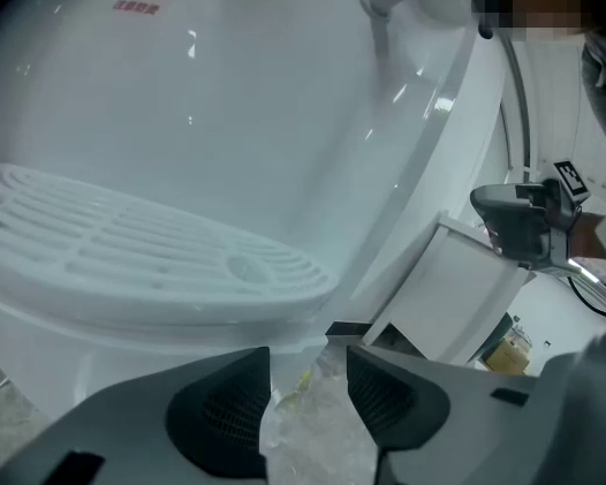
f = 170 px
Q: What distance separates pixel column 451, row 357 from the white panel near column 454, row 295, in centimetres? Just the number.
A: 26.5
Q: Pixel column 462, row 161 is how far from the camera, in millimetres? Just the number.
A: 619
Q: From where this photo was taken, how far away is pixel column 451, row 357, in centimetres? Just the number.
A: 47.5
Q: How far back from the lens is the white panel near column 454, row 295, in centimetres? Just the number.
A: 56.1
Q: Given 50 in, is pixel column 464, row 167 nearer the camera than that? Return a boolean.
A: true
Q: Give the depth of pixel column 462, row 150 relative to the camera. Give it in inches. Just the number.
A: 23.2
